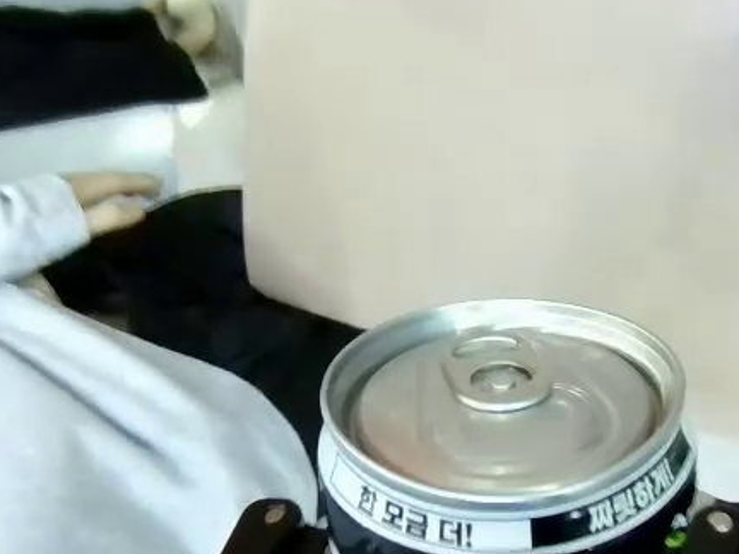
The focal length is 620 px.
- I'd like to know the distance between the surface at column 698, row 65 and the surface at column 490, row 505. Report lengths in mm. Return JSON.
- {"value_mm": 268}
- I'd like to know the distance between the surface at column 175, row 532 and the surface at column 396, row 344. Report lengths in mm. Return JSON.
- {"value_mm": 267}
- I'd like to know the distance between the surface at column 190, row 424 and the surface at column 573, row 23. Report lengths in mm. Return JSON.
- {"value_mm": 299}
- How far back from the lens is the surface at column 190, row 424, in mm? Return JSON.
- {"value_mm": 333}
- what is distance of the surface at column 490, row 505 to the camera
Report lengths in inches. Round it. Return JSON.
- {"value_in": 3}
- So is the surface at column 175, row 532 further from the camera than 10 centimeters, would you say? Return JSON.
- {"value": true}
